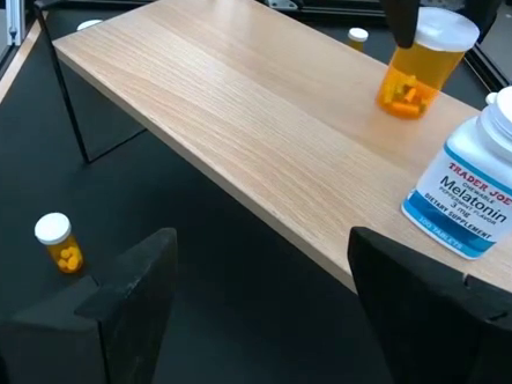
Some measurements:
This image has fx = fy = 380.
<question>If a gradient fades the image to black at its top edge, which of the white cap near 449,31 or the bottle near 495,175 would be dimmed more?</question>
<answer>The white cap</answer>
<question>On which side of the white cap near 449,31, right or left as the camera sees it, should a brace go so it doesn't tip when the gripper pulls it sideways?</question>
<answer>Left</answer>
